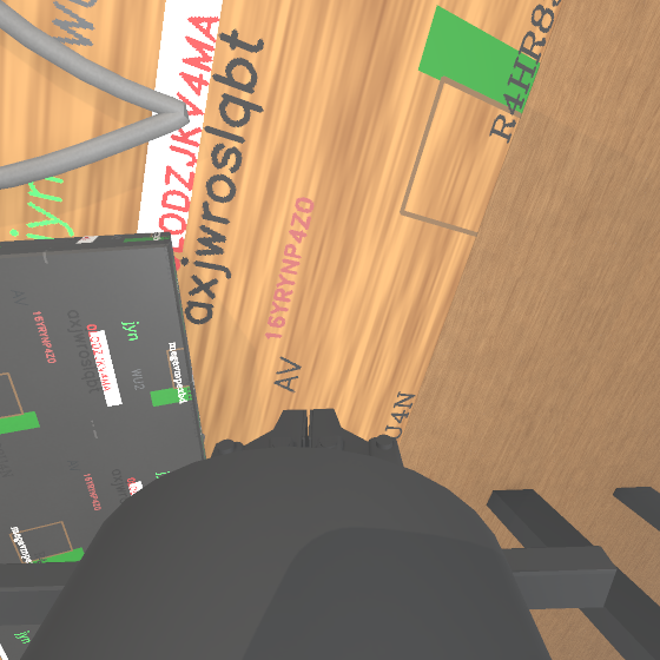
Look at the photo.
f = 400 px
**Question:** Given the gripper's current pointing direction, how far ahead of the fingertips is the surface at (340, 417)? Tell me briefly.
**Answer:** Close to 0.055m.

**Question:** Given the gripper's current pointing direction, how far ahead of the fingertips is the surface at (421, 358)? Tell me briefly.
**Answer:** Close to 0.069m.

**Question:** Given the gripper's current pointing direction, how far ahead of the fingertips is the surface at (343, 383)? Tell me briefly.
**Answer:** Close to 0.056m.

